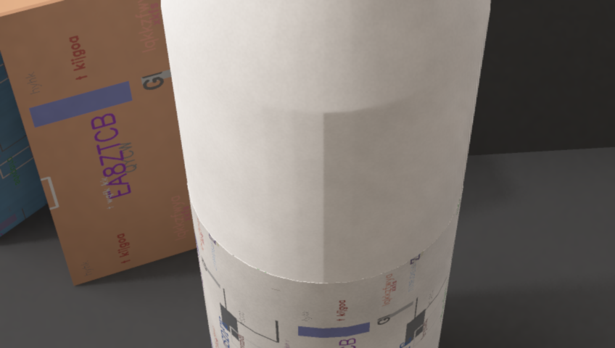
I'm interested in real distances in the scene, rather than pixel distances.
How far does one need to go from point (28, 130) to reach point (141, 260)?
110 millimetres

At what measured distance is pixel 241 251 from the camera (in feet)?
1.146

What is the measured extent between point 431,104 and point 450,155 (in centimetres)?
3.3

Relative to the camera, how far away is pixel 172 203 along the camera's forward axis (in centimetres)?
51.1

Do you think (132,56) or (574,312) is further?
(574,312)

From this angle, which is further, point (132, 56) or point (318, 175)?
point (132, 56)

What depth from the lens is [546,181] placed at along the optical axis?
0.565 m

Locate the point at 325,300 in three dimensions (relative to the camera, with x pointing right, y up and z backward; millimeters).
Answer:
(6, -38, -355)

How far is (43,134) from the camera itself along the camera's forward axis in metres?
0.449

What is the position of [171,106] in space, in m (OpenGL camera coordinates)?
(-0.054, 0.026, -0.464)

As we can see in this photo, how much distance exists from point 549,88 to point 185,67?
277 millimetres

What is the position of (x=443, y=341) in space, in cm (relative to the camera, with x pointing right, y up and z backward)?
(5.9, -7.3, -51.2)

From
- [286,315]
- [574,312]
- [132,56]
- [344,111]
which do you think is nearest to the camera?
[344,111]

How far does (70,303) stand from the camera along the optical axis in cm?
52.6

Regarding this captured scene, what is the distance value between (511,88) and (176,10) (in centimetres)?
26.9

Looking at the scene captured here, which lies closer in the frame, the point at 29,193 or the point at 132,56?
the point at 132,56

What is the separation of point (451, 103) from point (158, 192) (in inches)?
8.73

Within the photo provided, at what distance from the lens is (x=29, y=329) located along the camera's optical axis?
518 mm

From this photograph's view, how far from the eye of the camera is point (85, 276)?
0.528 meters

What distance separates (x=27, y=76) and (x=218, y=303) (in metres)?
0.111

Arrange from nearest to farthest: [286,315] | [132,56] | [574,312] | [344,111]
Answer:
[344,111] < [286,315] < [132,56] < [574,312]

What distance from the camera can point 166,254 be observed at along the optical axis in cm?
53.8

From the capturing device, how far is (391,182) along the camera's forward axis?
0.315 meters
